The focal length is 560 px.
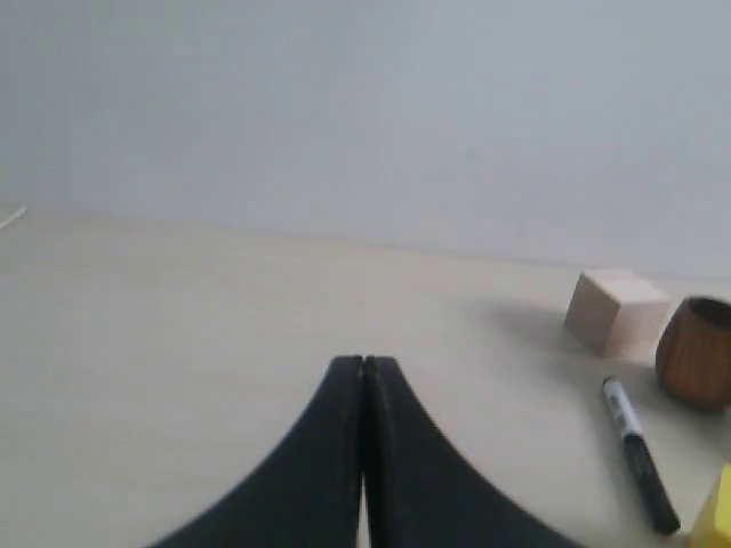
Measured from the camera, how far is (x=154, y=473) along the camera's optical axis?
0.357 metres

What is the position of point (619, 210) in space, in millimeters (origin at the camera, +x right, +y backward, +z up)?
(311, -686, 46)

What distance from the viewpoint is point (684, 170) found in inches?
26.19

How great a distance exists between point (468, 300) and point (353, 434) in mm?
533

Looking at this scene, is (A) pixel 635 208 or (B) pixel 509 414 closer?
(B) pixel 509 414

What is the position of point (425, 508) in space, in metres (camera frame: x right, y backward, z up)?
(0.007, -0.066, -0.030)

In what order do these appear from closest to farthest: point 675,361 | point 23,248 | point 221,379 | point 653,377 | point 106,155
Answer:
point 221,379
point 675,361
point 653,377
point 23,248
point 106,155

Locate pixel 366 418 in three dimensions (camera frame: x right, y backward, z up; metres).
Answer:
(0.000, -0.094, -0.028)

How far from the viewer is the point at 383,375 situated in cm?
10.5

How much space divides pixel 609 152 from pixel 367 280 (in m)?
0.317

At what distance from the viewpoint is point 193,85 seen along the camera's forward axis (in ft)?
2.013

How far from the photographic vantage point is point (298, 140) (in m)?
0.642

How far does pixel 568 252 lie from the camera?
71.2 centimetres

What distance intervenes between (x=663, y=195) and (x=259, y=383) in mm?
526

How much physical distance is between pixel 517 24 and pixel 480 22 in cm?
4.0

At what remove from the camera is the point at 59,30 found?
0.588 m

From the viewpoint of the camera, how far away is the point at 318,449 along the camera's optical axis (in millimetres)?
80

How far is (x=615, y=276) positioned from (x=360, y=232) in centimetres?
29.0

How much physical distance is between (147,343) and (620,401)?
39.2 centimetres

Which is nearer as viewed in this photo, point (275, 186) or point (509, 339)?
point (509, 339)

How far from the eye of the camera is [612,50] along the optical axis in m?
0.603

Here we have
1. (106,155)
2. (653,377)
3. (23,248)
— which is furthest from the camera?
(106,155)
